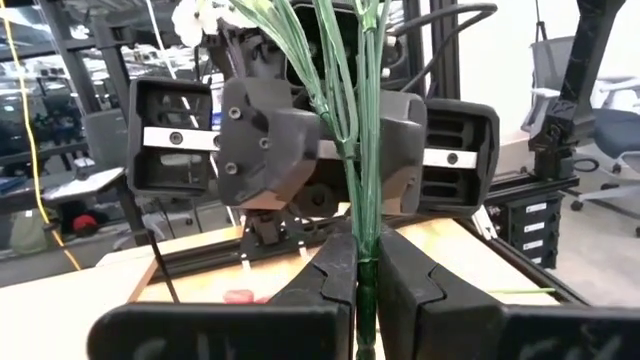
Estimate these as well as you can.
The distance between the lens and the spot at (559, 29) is 278.0 cm.
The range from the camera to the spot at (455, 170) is 18.4 cm.
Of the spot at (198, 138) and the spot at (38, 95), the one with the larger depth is the spot at (38, 95).
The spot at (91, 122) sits 258.1 cm from the camera.
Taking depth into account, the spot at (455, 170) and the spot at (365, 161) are 10.3 cm apart.
